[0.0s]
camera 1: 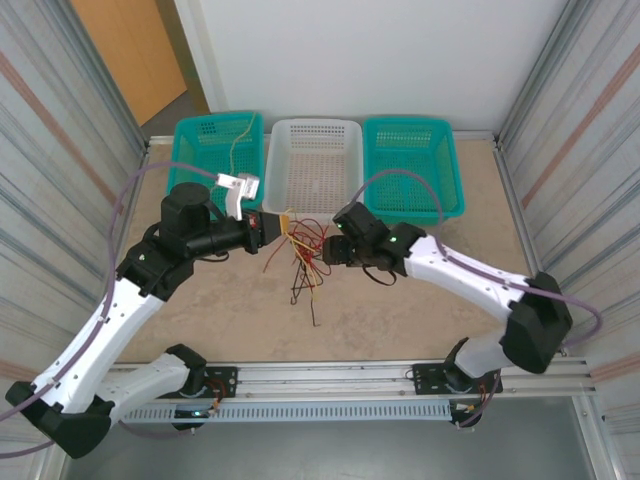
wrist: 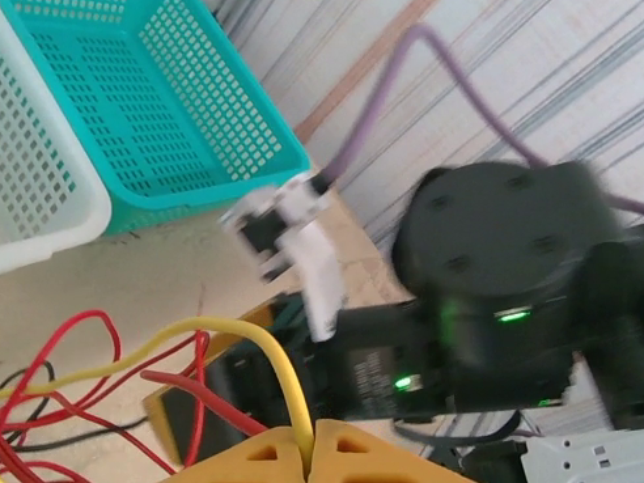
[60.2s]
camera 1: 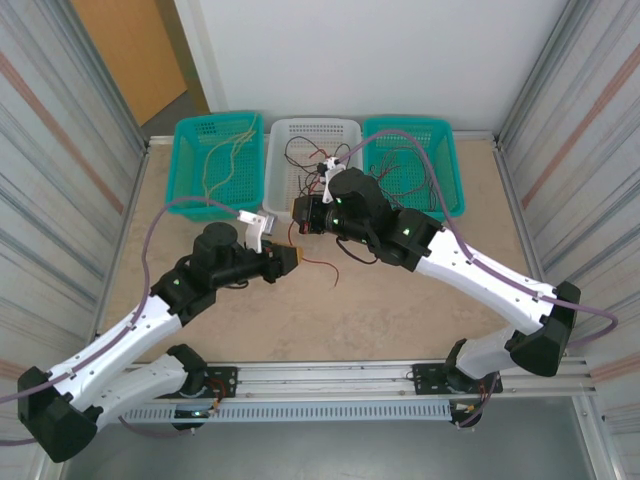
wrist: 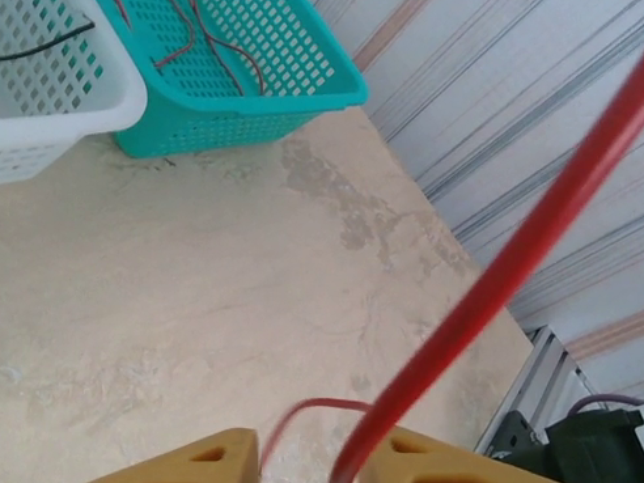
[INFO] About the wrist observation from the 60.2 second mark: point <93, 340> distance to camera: 32 centimetres
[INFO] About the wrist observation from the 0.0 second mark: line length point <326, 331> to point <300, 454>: 16 centimetres
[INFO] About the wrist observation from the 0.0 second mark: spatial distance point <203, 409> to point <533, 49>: 64 centimetres
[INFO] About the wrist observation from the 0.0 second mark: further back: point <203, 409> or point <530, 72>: Point <530, 72>
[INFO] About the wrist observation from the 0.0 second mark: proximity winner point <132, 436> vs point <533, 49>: Point <132, 436>
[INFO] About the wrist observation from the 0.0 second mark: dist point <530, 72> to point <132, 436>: 63 centimetres
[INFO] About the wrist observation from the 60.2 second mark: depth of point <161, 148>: 41 centimetres
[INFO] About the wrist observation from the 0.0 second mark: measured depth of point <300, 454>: 8 centimetres
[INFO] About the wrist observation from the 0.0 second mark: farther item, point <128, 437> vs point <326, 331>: Point <128, 437>
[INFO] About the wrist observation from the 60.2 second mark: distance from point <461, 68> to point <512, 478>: 71 centimetres
